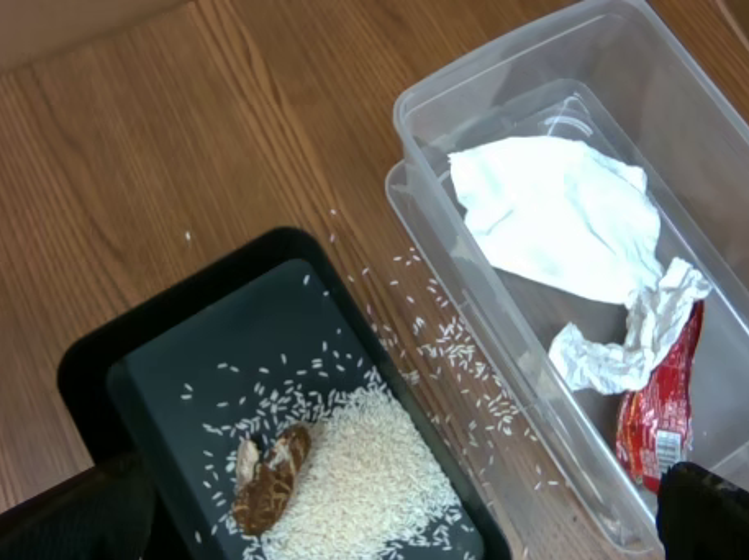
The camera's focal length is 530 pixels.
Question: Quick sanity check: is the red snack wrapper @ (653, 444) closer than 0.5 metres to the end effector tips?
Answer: Yes.

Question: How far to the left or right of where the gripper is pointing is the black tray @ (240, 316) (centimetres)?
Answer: Left: 12.2 centimetres.

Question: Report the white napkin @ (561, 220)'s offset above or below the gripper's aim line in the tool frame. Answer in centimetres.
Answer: Down: 4.9 centimetres.

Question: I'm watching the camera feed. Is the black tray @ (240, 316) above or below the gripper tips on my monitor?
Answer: Above.

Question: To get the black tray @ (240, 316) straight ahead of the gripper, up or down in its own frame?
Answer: Down.

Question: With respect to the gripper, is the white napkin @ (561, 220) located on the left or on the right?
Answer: Right.

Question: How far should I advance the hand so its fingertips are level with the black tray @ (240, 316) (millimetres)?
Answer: 267 millimetres.

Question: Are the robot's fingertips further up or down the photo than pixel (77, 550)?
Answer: Up.

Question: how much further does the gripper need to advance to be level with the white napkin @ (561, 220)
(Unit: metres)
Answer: 0.305 metres.

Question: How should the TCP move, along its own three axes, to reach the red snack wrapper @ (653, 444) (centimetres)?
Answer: Right: 16.5 centimetres, down: 17.5 centimetres and forward: 20.7 centimetres.

